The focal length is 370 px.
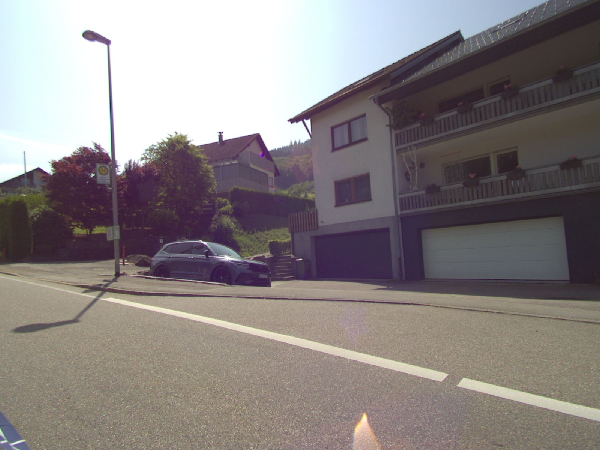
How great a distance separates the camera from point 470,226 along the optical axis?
14313mm

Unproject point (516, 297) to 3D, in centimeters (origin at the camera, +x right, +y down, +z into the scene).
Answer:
(572, 186, 1014)

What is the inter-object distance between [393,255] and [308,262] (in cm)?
501

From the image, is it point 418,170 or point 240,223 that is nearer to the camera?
point 418,170

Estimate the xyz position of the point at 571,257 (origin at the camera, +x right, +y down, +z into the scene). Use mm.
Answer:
(8416, 994, 12003)

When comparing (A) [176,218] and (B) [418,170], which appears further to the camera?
(A) [176,218]

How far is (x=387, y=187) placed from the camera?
1658cm

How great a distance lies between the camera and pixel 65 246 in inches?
911

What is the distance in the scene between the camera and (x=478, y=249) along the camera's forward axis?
554 inches

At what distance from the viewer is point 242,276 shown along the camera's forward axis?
1095 centimetres

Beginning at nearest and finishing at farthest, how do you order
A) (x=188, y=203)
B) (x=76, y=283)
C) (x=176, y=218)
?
1. (x=76, y=283)
2. (x=176, y=218)
3. (x=188, y=203)

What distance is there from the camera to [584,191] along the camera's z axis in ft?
37.6

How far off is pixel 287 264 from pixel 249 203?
1441cm

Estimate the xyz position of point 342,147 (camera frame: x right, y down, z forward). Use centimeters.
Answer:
(210, -373, 1854)

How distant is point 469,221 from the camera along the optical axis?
13976 mm

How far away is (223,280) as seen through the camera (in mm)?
10977

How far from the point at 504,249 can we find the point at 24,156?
3030 centimetres

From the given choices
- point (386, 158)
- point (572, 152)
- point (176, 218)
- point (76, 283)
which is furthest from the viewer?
point (176, 218)

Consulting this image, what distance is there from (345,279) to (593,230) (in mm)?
9881

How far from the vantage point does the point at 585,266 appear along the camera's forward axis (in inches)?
453

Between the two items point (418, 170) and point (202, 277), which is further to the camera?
point (418, 170)

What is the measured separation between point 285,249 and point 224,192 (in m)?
17.4

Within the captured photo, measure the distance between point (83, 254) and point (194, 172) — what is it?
10016 millimetres
